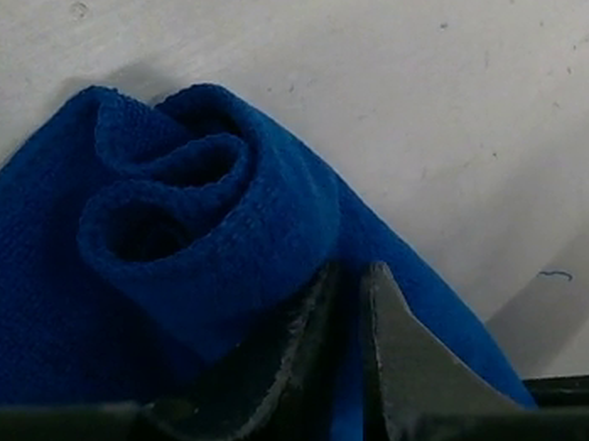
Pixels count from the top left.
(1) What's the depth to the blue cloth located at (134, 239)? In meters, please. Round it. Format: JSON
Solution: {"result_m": 0.12}
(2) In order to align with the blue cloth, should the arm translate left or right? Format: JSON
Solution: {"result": "left"}
